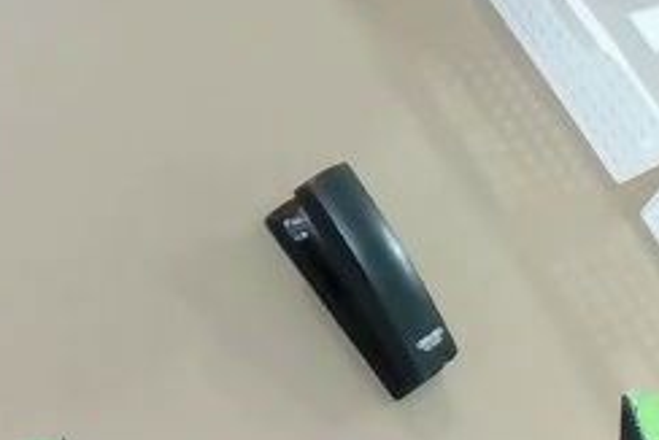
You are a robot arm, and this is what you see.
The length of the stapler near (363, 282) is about 11 cm.
